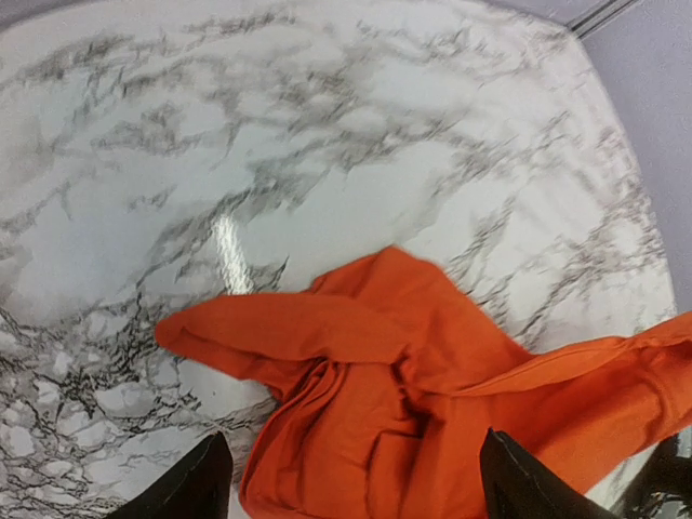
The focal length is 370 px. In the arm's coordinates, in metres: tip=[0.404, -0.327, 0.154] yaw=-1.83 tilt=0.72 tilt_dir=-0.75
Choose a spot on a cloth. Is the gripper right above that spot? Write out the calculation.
Cloth: pixel (390, 373)
Where the gripper would land: (275, 392)
Error right in the picture ≈ 0.071 m
Error up in the picture ≈ 0.010 m
Picture right, in the arm's axes = (cos(yaw), sin(yaw)) = (cos(-1.83), sin(-1.83)) = (-0.256, -0.967)
Picture up, in the arm's axes = (-sin(yaw), cos(yaw)) = (0.967, -0.256)
Move = error right × picture right + error up × picture up = 0.071 × (-0.256, -0.967) + 0.010 × (0.967, -0.256) = (-0.009, -0.071) m
Target = tip + move = (0.404, -0.327) + (-0.009, -0.071) = (0.395, -0.398) m
Length of the move = √((-0.009)² + (-0.071)²) = 0.072 m
Lined up (within 0.02 m)? 0.072 ≥ 0.02, so no
